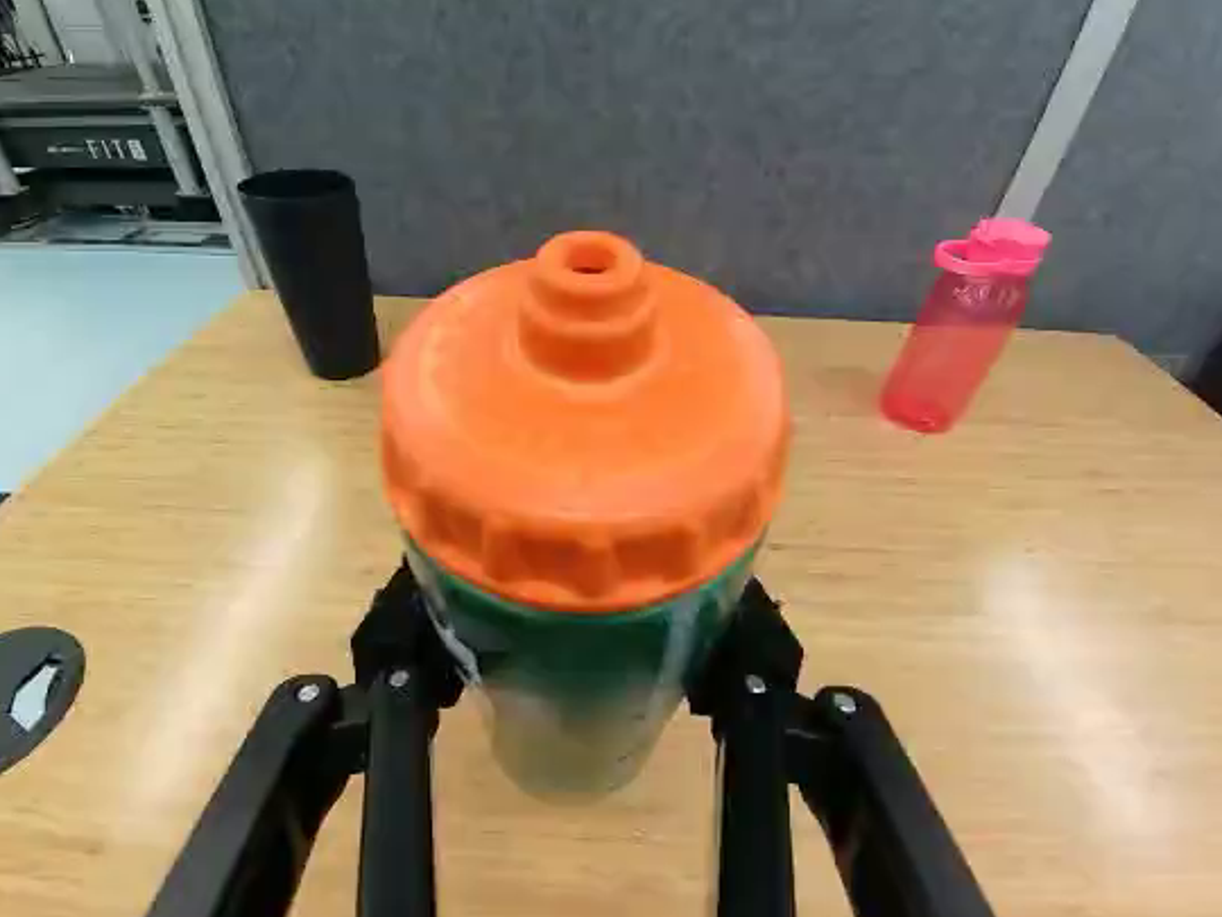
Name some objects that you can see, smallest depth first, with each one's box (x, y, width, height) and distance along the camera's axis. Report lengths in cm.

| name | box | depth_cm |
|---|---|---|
| pink water bottle | [880, 217, 170, 215] | 40.3 |
| black cup | [238, 170, 142, 210] | 40.4 |

